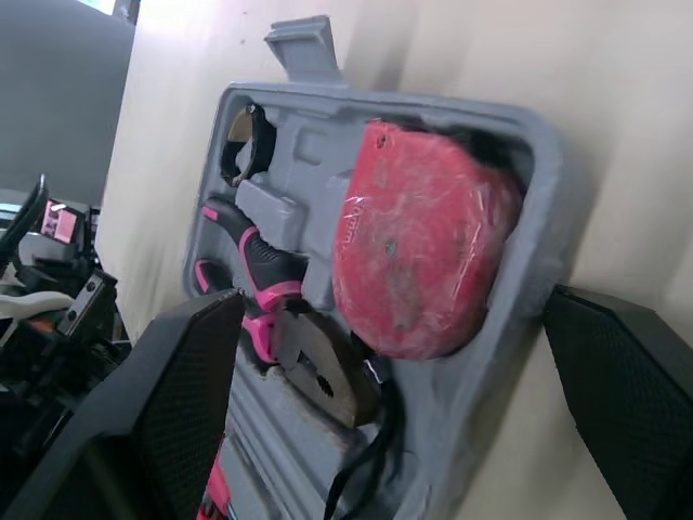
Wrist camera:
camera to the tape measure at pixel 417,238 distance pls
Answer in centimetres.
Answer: 9.7 cm
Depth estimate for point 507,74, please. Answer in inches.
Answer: 4.5 in
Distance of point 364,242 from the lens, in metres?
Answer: 0.113 m
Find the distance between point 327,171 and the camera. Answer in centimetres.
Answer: 15.0 cm
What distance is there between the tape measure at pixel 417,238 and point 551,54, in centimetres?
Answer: 5.9 cm
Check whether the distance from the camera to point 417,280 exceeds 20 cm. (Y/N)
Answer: N
